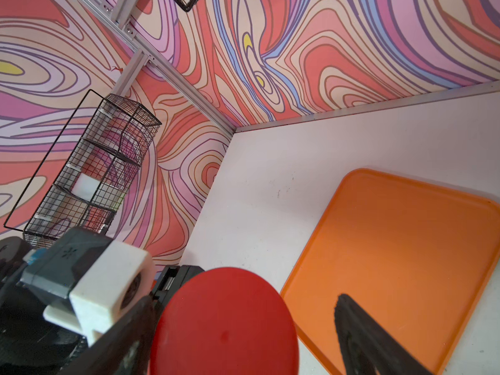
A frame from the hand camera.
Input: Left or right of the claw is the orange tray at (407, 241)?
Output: right
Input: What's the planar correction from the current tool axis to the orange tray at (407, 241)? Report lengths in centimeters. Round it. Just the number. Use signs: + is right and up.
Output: [25, -13]
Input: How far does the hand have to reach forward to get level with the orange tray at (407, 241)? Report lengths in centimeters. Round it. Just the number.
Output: 20
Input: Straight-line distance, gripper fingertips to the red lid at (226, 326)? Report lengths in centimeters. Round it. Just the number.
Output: 2
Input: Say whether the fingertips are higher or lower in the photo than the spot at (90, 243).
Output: lower
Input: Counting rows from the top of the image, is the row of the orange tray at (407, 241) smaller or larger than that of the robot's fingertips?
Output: smaller
